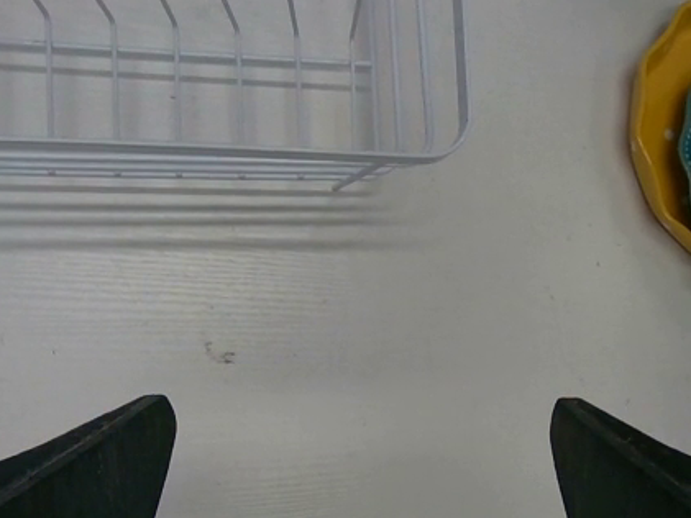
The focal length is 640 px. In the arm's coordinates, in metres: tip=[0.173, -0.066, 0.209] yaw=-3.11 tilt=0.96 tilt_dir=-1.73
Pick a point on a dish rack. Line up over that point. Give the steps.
Dish rack: pixel (291, 58)
Where the gripper would land: (273, 385)
Error right in the picture ≈ 0.006 m
Error up in the picture ≈ 0.182 m
Picture right, in the arm's axes = (cos(yaw), sin(yaw)) = (cos(-3.11), sin(-3.11)) = (-1.000, -0.032)
Picture up, in the arm's axes = (-sin(yaw), cos(yaw)) = (0.032, -1.000)
Move = error right × picture right + error up × picture up = 0.006 × (-1.000, -0.032) + 0.182 × (0.032, -1.000) = (0.000, -0.182) m
New position = tip + move = (0.173, -0.066) + (0.000, -0.182) = (0.173, -0.248) m
Distance to move = √(0.000² + (-0.182)²) = 0.182 m
Already lined up (within 0.02 m)? 0.182 ≥ 0.02, so no
